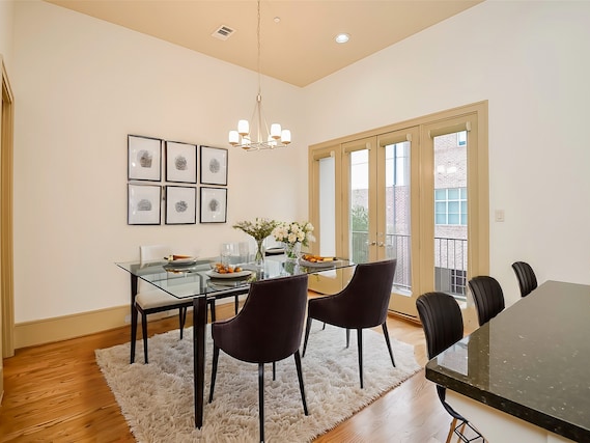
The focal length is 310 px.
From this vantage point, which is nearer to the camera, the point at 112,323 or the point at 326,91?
the point at 112,323

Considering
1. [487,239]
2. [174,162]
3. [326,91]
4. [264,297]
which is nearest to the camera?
[264,297]

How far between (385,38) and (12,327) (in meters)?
4.92

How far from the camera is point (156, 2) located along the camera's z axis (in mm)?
3046

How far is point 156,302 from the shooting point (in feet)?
8.21

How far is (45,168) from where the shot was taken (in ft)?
9.87

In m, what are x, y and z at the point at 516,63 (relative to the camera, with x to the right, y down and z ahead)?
(2.05, -1.46, 2.93)

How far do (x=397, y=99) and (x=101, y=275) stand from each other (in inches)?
157

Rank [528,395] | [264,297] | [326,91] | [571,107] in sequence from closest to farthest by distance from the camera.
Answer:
[528,395]
[264,297]
[571,107]
[326,91]

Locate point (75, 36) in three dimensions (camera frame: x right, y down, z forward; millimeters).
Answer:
(-2266, -1899, 3157)

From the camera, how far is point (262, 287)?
1.72 meters

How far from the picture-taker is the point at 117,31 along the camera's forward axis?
342 cm

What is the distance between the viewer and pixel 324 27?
3490 mm

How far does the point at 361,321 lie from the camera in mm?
2324

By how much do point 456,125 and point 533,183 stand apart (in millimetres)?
945

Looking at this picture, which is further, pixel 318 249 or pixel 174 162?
pixel 318 249

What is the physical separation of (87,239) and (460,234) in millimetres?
3980

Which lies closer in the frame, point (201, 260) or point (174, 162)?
point (201, 260)

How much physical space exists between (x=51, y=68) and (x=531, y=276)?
4.63m

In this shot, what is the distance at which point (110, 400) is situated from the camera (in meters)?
2.10

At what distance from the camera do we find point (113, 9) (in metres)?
3.15

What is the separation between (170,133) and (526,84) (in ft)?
12.3

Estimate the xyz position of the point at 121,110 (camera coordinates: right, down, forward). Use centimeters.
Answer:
(-194, -124, 344)
